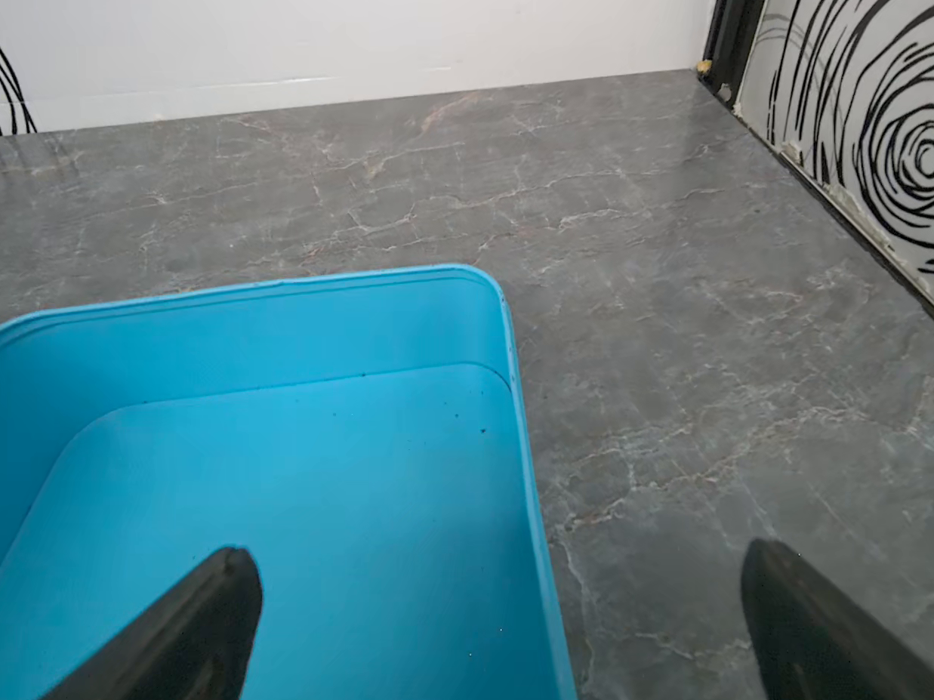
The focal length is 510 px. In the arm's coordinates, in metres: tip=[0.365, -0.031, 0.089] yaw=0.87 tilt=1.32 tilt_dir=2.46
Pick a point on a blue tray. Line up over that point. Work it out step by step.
Blue tray: at (300, 421)
Going straight down, the gripper lands at: (504, 683)
Error right in the picture ≈ -0.083 m
Error up in the picture ≈ 0.083 m
Picture right, in the arm's axes = (cos(yaw), sin(yaw)) = (cos(0.87), sin(0.87)) = (0.645, 0.764)
Picture up, in the arm's axes = (-sin(yaw), cos(yaw)) = (-0.764, 0.645)
Move = error right · picture right + error up · picture up = -0.083 · (0.645, 0.764) + 0.083 · (-0.764, 0.645) = (-0.117, -0.010) m
Goal = tip + move = (0.365, -0.031) + (-0.117, -0.010) = (0.248, -0.041) m
Distance to move = √((-0.117)² + (-0.010)²) = 0.117 m
Already lined up (within 0.02 m)? 0.117 ≥ 0.02, so no
